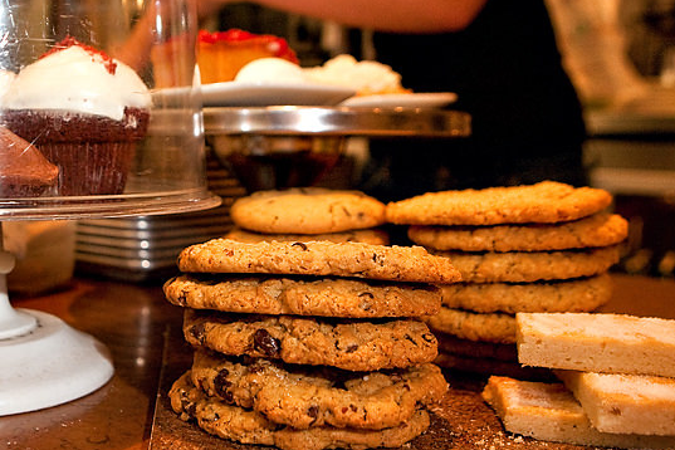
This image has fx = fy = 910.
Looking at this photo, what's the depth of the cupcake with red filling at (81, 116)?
455 millimetres

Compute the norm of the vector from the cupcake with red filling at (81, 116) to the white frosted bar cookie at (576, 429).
271 millimetres

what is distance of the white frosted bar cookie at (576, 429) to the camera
393 millimetres

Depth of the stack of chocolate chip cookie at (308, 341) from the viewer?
375 millimetres

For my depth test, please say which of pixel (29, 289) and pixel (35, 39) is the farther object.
pixel (29, 289)

